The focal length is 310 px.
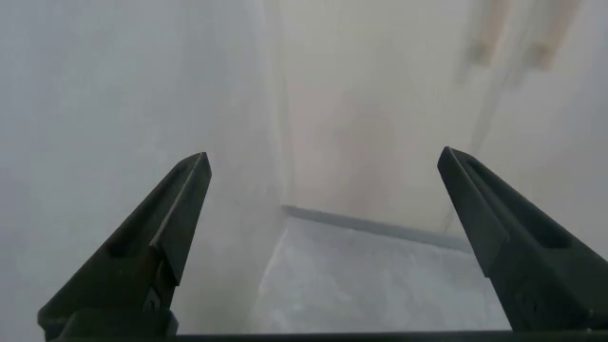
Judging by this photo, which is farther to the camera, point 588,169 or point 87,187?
point 588,169

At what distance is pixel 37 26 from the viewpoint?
0.808ft

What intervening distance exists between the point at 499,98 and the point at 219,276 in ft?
1.912

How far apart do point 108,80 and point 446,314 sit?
796mm

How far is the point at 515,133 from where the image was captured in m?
0.551

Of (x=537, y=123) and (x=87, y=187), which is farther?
(x=537, y=123)

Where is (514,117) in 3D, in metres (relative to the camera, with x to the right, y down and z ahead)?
(0.368, -0.100, 0.535)

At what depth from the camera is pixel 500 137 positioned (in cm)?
56.5

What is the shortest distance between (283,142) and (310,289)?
0.373m

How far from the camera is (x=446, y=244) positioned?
2.762 ft

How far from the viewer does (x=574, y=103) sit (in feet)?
1.613

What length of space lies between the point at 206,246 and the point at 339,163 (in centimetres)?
34.2

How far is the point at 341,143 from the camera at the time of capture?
678mm

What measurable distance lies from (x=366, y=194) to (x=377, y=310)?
0.911 ft

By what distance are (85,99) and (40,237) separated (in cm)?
13.1

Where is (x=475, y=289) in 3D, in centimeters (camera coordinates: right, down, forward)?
(42.8, 28.2, 76.3)

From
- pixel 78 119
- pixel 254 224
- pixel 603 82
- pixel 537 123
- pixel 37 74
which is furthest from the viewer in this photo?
pixel 254 224

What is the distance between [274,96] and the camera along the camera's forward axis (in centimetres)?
65.5

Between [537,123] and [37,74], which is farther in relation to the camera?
[537,123]

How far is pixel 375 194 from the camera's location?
0.744 m

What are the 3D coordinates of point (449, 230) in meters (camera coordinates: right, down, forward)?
(0.358, 0.134, 0.752)

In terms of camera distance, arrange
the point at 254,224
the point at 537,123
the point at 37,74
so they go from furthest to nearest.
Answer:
the point at 254,224 → the point at 537,123 → the point at 37,74

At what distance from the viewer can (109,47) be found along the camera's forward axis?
1.003 feet
